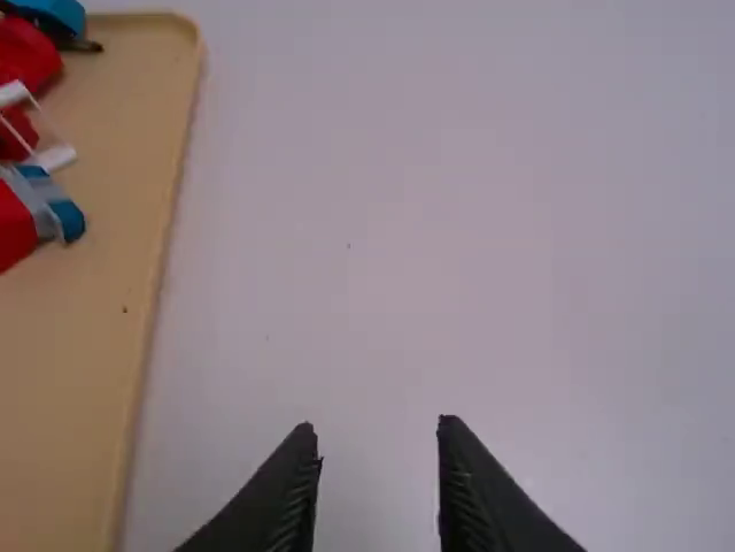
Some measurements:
What is the distance between the spot at (671,46) and the spot at (260,228), measured point to point?
(1) 305 mm
(2) 176 mm
1

does the camera sit more than 580 mm from the spot at (671,46)
(1) No
(2) Yes
1

What is the distance between the spot at (208,47) and the spot at (515,255), measured point to point?
(1) 115 mm
(2) 54 mm
(3) 245 mm
(4) 26 mm
3

From where this photo was taken, how far away is the spot at (208,47)?
(1) 146 mm
(2) 300 mm
2

What is the distance between the camera and the spot at (22,179)?
(1) 139 mm
(2) 215 mm
2

Work out how far the spot at (515,255) is from the camera's viewpoint.
(1) 898 mm
(2) 448 mm
(3) 223 mm
3

Give me the depth of the spot at (225,227).
(1) 229 mm
(2) 116 mm
1

Is the spot at (260,228) less than 400 mm from the camera?
(1) No
(2) Yes
2

